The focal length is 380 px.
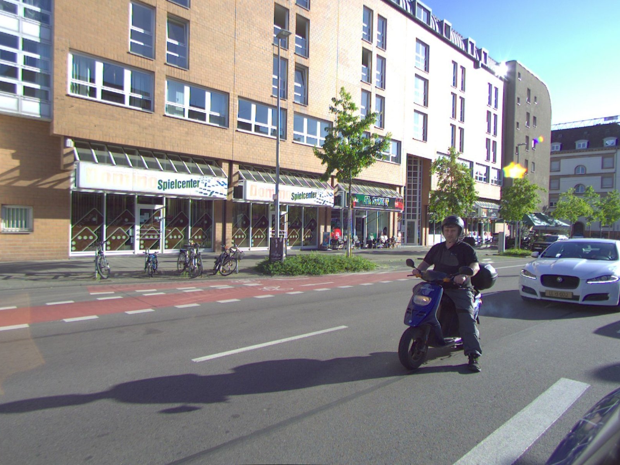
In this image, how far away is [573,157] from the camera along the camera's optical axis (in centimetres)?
7028

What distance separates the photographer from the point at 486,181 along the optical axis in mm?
40696

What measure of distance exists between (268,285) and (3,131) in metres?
11.5

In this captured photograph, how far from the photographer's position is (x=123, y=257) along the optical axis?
16.1 m

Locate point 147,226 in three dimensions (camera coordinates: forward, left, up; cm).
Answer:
(1733, 756, 27)

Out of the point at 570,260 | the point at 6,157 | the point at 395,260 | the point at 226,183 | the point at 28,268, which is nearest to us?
the point at 570,260

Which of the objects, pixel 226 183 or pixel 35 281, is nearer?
pixel 35 281

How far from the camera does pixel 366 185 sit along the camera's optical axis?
89.6ft

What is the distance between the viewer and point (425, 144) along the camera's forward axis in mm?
32240

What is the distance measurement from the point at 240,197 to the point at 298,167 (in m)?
3.84

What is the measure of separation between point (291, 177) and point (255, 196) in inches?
128

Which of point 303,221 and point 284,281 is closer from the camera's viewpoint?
point 284,281

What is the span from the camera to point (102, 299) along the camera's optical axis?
26.2ft

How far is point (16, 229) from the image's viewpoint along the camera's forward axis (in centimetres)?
1382

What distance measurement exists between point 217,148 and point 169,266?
7.10 metres

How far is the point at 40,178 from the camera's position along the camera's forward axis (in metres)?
14.2

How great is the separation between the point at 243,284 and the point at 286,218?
40.8 ft

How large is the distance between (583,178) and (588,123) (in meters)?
11.8

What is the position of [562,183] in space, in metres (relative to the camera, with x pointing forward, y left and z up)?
(71.30, -44.49, 8.30)

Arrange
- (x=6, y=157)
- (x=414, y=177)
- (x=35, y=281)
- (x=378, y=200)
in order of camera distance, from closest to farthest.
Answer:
1. (x=35, y=281)
2. (x=6, y=157)
3. (x=378, y=200)
4. (x=414, y=177)

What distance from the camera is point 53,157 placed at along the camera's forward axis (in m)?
14.5

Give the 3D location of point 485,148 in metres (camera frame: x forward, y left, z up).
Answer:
(40.25, -17.71, 8.22)

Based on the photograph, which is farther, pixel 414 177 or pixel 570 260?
pixel 414 177
